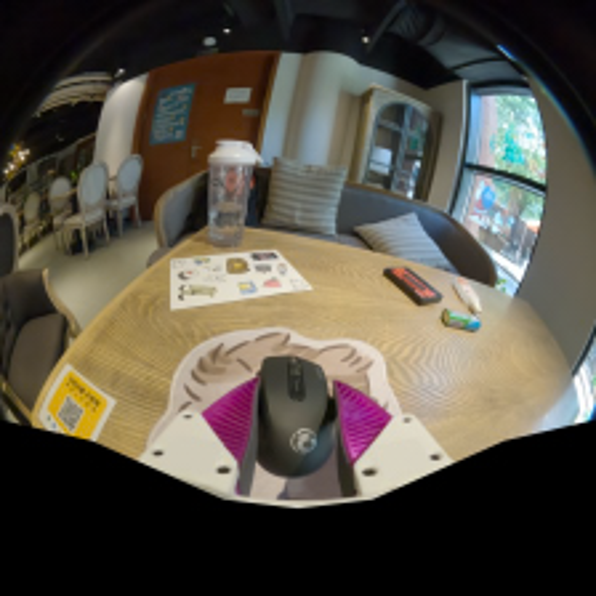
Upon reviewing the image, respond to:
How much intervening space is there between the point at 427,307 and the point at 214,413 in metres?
0.412

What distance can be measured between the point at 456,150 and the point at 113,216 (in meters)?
4.289

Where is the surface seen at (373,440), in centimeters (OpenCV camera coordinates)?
(3.2, 6.0, 8.1)

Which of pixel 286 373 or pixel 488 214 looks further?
pixel 488 214

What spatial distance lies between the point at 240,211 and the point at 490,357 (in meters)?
0.554

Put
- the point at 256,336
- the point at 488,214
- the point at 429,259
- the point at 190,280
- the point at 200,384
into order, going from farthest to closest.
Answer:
the point at 488,214 → the point at 429,259 → the point at 190,280 → the point at 256,336 → the point at 200,384

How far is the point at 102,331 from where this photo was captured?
215 millimetres

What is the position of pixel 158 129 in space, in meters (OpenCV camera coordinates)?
(-1.868, -2.241, 2.001)

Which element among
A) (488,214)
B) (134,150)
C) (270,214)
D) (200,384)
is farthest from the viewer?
(134,150)

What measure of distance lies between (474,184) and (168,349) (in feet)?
8.021

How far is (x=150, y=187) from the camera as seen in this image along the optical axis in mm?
2493

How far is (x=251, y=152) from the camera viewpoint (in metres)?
0.375

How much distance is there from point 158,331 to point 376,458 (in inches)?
10.50

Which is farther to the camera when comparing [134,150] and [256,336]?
[134,150]

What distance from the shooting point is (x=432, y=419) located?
0.197 m

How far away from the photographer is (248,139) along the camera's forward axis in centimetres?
226.1

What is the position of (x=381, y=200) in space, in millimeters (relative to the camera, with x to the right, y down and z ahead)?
(518, -598, 1296)

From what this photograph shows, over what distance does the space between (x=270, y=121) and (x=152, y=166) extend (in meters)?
1.699

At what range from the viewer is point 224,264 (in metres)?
0.404

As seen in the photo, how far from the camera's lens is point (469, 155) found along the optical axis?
54.79 inches

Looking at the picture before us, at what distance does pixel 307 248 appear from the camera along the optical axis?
52.5cm

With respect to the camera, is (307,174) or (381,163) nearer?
(307,174)

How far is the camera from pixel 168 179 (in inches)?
96.88
